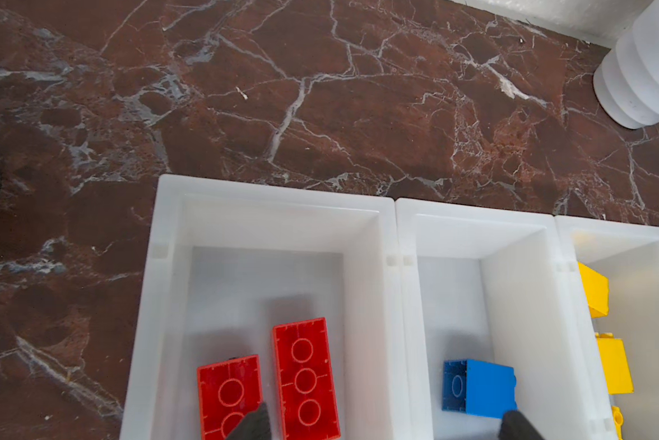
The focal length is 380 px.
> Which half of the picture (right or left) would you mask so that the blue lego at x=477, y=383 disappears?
right
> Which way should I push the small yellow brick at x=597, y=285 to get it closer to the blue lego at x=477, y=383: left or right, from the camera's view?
left
